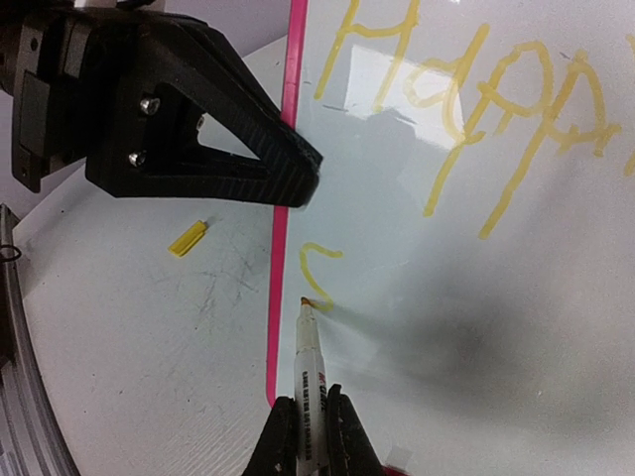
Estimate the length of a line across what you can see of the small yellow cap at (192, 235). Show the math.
Real span ≈ 4.4 cm
Opposite edges: (173, 254), (207, 223)
Span in the image = √((207 − 173)² + (254 − 223)²) = 46 px
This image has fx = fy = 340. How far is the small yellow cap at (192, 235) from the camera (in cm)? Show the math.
Depth = focal length × real span ÷ span in the image = 340 × 4.4 ÷ 46 = 32.5 cm
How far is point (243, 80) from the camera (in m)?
0.114
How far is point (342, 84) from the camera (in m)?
0.103
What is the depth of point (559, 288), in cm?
9.1
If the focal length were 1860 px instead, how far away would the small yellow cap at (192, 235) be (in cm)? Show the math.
Depth = focal length × real span ÷ span in the image = 1860 × 4.4 ÷ 46 = 177.9 cm
